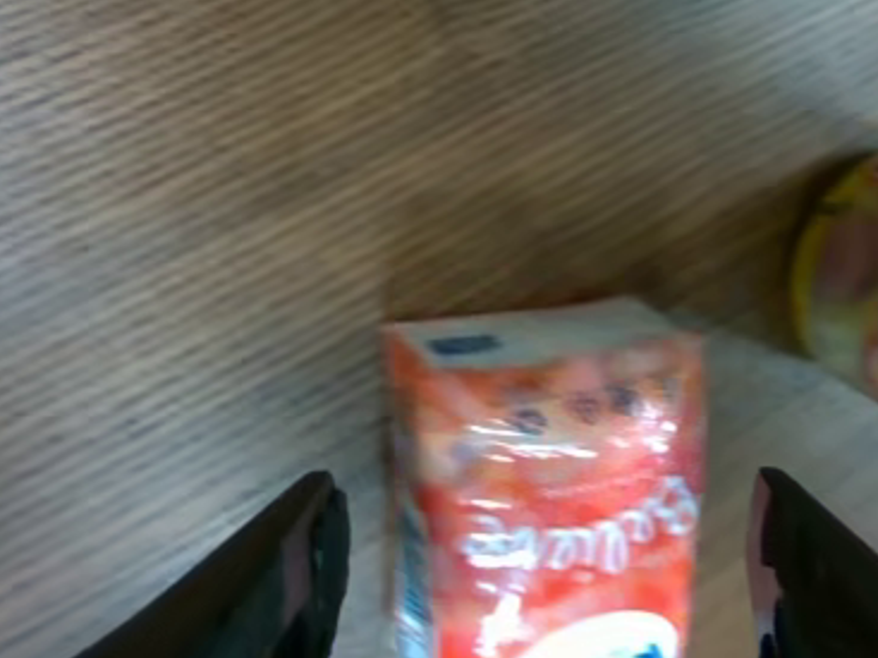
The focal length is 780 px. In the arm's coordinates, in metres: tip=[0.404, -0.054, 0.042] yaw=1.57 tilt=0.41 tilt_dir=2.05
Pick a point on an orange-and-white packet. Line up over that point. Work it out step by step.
Orange-and-white packet: at (551, 410)
Spot straight below the gripper: (483, 416)
Error right in the image: about 0.010 m
Error up in the image: about 0.000 m
Image right, in the arm's axes = (cos(yaw), sin(yaw)) = (cos(1.57), sin(1.57)) = (0.001, 1.000)
Image up, in the arm's axes = (-sin(yaw), cos(yaw)) = (-1.000, 0.001)
Move = error right * image right + error up * image up = 0.010 * (0.001, 1.000) + 0.000 * (-1.000, 0.001) = (0.000, 0.010) m
Goal = tip + move = (0.404, -0.054) + (0.000, 0.010) = (0.404, -0.044) m
Length of the move = sqrt(0.000^2 + 0.010^2) = 0.010 m
Lined up before the move (within 0.02 m)? 0.010 < 0.02, so yes
